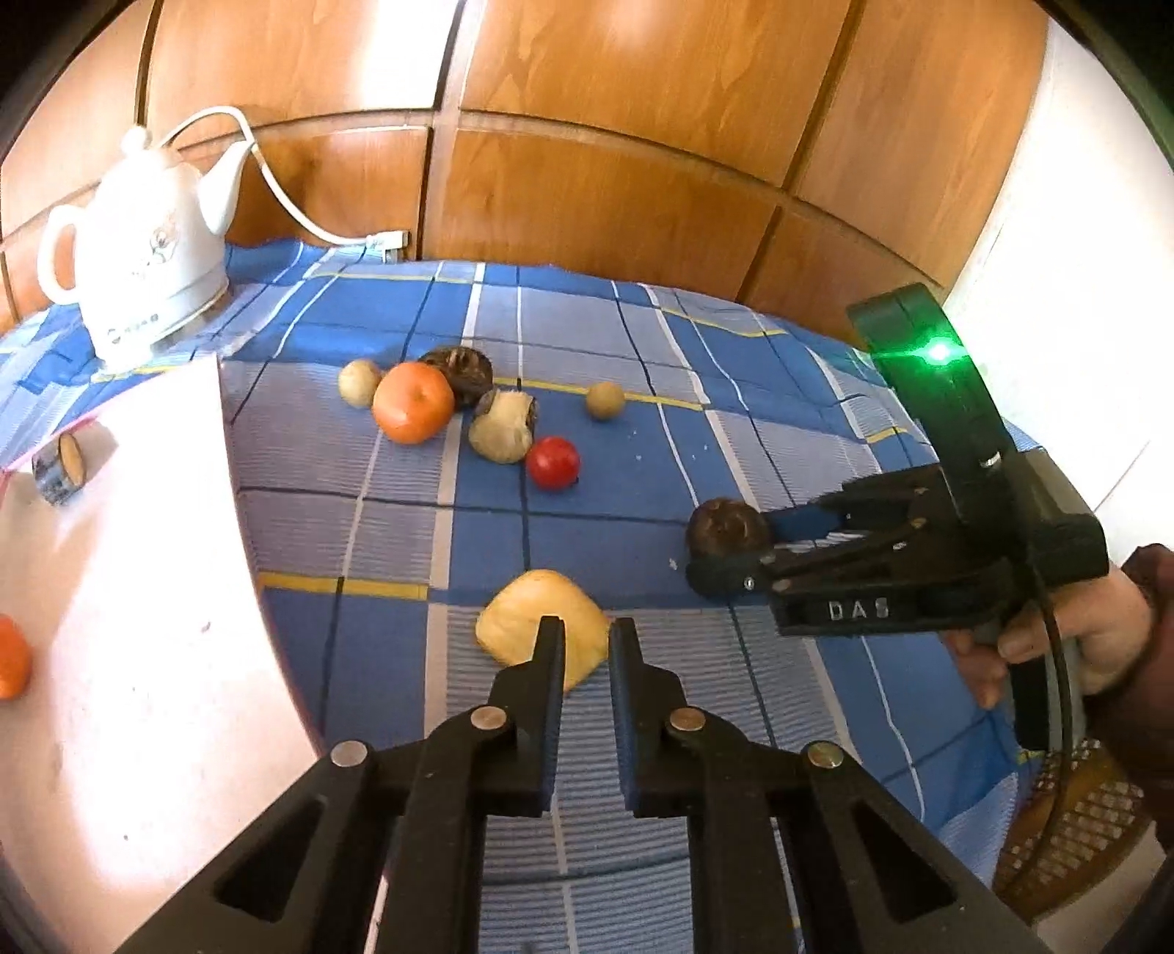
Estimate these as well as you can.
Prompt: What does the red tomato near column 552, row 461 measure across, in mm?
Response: ~26 mm

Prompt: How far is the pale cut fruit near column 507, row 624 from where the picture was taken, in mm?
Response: ~152 mm

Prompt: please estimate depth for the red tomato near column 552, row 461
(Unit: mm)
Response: ~213 mm

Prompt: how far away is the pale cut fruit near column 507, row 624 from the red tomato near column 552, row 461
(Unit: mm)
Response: ~89 mm

